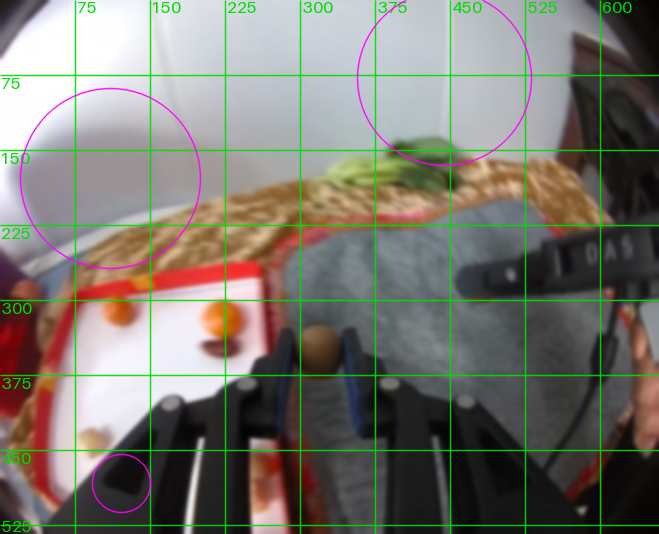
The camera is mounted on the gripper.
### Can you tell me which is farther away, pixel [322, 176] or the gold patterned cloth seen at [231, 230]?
Pixel [322, 176].

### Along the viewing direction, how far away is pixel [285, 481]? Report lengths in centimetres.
12.0 cm.

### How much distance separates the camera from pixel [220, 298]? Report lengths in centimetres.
23.5 cm.

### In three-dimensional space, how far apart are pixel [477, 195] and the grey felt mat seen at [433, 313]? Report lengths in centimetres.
22.7 cm.

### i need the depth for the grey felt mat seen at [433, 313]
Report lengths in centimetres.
21.4 cm.

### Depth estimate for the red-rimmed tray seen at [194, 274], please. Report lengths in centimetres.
23.4 cm.

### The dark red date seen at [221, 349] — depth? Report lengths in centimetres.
18.6 cm.

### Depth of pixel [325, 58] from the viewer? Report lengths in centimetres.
24.1 cm.

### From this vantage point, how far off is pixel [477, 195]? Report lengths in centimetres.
31.6 cm.

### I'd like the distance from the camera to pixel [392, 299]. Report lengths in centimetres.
22.6 cm.

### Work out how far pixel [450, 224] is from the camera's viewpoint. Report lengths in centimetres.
26.3 cm.

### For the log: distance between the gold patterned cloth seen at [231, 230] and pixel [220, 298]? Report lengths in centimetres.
10.1 cm.

